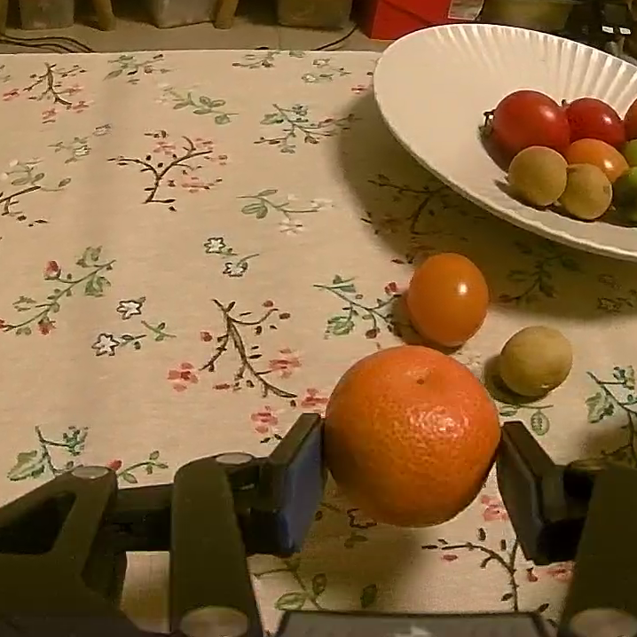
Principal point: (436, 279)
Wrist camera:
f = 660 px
**Question:** how far is the large orange mandarin from the camera along each axis (x forward, y left, z up)? give three numbers in m.
**Answer:** [0.131, 0.000, -0.031]

